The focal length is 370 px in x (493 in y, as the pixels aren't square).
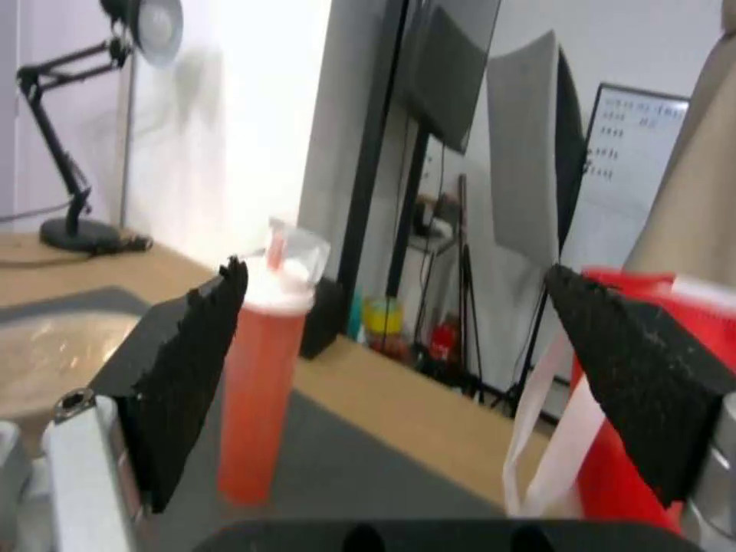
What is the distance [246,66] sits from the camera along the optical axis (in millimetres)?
846

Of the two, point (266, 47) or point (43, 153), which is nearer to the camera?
point (266, 47)

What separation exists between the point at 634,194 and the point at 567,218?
0.835m

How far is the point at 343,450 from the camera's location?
1.767 feet

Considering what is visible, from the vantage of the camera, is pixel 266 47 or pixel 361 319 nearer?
pixel 266 47

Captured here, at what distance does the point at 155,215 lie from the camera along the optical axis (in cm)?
99.0

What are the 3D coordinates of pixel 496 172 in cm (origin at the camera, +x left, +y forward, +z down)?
(-61.8, 181.1, -37.7)

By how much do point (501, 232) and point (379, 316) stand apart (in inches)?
42.11

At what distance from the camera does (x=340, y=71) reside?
2.746 ft

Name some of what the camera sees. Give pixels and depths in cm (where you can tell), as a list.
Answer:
- cup (261, 376): 35.3 cm
- bag (606, 477)

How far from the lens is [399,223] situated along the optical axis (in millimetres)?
1431

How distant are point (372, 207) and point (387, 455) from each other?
0.671 metres

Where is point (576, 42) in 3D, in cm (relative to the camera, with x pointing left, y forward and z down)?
(-128.2, 228.4, -107.9)

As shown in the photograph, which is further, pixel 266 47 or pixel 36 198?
pixel 36 198

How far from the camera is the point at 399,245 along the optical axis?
145.8cm

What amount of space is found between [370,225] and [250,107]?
1.443 feet

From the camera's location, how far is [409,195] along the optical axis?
4.638 feet

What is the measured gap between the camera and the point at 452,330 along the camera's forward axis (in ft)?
8.934
